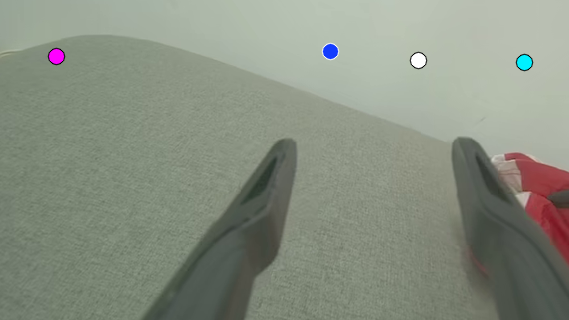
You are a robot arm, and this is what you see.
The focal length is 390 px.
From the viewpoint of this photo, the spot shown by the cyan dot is 595 millimetres away.
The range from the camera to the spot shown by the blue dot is 666 millimetres.
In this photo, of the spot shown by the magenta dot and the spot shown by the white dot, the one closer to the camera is the spot shown by the magenta dot.
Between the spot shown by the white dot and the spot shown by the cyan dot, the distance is 184 millimetres.
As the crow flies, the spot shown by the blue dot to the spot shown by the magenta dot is 385 millimetres.
